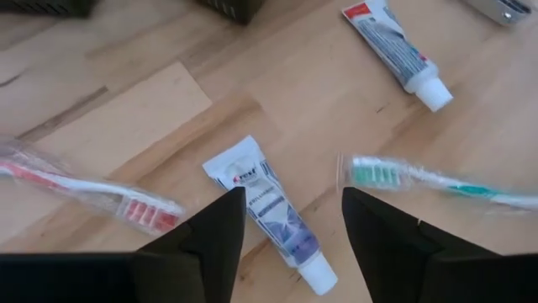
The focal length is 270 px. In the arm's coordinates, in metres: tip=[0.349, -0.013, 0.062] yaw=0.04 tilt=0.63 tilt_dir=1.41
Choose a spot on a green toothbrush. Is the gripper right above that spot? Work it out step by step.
Green toothbrush: pixel (437, 182)
Where the gripper would land: (276, 210)
Offset right in the image ≈ 0.110 m
Offset up in the image ≈ 0.019 m
Image right, in the arm's axes = (cos(yaw), sin(yaw)) = (cos(0.04), sin(0.04)) = (0.999, 0.040)
Image up, in the arm's axes = (-sin(yaw), cos(yaw)) = (-0.040, 0.999)
Move = offset right * image right + offset up * image up = 0.110 * (0.999, 0.040) + 0.019 * (-0.040, 0.999) = (0.109, 0.023) m
Target = tip + move = (0.349, -0.013) + (0.109, 0.023) = (0.458, 0.010) m
Length of the move = sqrt(0.109^2 + 0.023^2) = 0.111 m
Lined up (within 0.02 m)? 0.111 >= 0.02, so no
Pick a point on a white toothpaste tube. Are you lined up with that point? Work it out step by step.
White toothpaste tube: pixel (271, 213)
Where the gripper would land: (276, 210)
Offset right in the image ≈ -0.003 m
Offset up in the image ≈ -0.002 m
Image right, in the arm's axes = (cos(yaw), sin(yaw)) = (cos(0.04), sin(0.04)) = (0.999, 0.040)
Image up, in the arm's axes = (-sin(yaw), cos(yaw)) = (-0.040, 0.999)
Move = offset right * image right + offset up * image up = -0.003 * (0.999, 0.040) + (-0.002) * (-0.040, 0.999) = (-0.003, -0.002) m
Target = tip + move = (0.349, -0.013) + (-0.003, -0.002) = (0.346, -0.015) m
Length of the move = sqrt((-0.003)^2 + (-0.002)^2) = 0.004 m
Lined up (within 0.02 m)? 0.004 < 0.02, so yes
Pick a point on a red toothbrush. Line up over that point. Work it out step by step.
Red toothbrush: pixel (92, 189)
Where the gripper would land: (276, 210)
Offset right in the image ≈ -0.107 m
Offset up in the image ≈ 0.011 m
Image right, in the arm's axes = (cos(yaw), sin(yaw)) = (cos(0.04), sin(0.04)) = (0.999, 0.040)
Image up, in the arm's axes = (-sin(yaw), cos(yaw)) = (-0.040, 0.999)
Move = offset right * image right + offset up * image up = -0.107 * (0.999, 0.040) + 0.011 * (-0.040, 0.999) = (-0.107, 0.007) m
Target = tip + move = (0.349, -0.013) + (-0.107, 0.007) = (0.242, -0.006) m
Length of the move = sqrt((-0.107)^2 + 0.007^2) = 0.107 m
Lined up before the move (within 0.02 m)? 0.107 >= 0.02, so no
